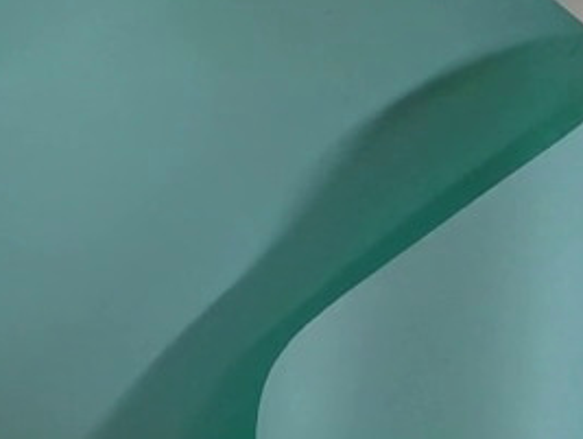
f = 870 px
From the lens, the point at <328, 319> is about 106mm away.
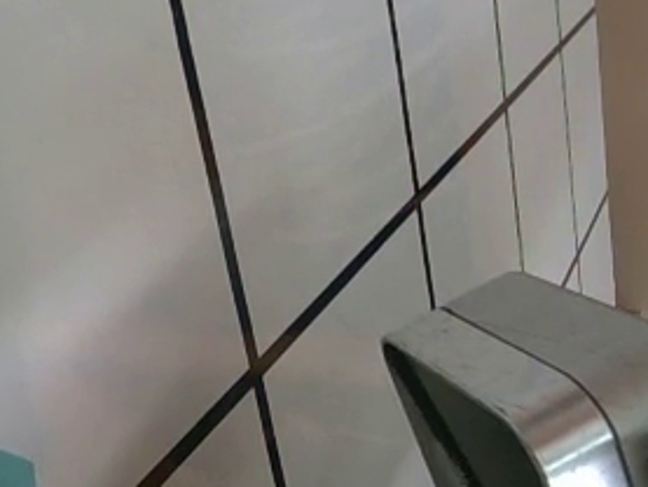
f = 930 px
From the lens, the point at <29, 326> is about 123mm away.
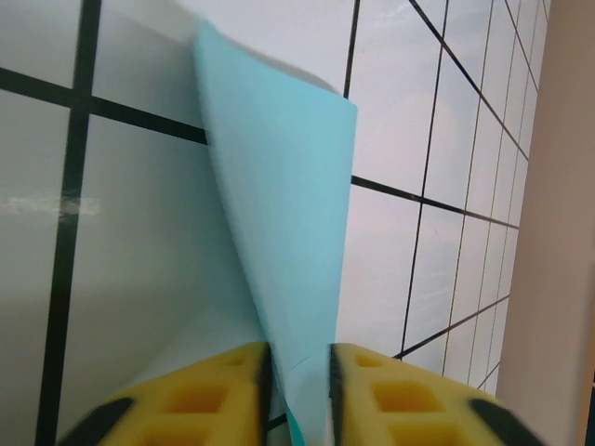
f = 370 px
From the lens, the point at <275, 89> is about 120mm away.
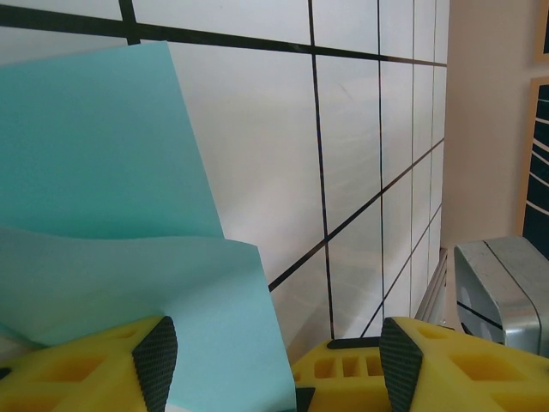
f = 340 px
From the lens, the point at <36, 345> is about 74mm away.
